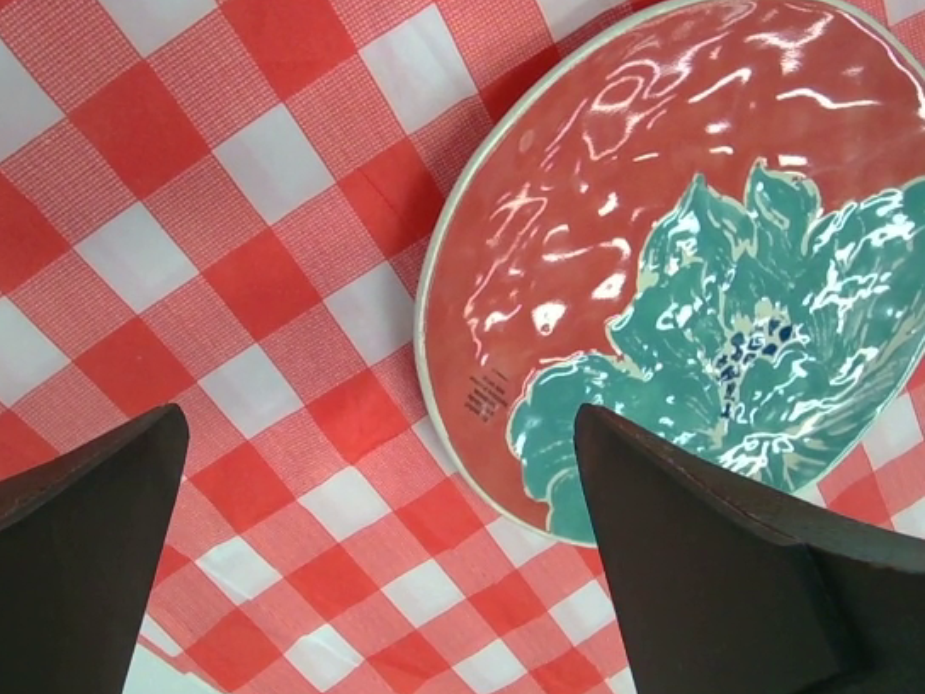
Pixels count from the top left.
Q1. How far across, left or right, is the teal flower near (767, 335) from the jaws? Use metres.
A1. right: 0.161 metres

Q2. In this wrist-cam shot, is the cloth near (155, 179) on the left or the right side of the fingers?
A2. left

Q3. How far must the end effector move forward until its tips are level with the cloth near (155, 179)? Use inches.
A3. about 3.8 inches

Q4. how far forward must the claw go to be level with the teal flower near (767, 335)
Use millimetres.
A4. about 95 millimetres

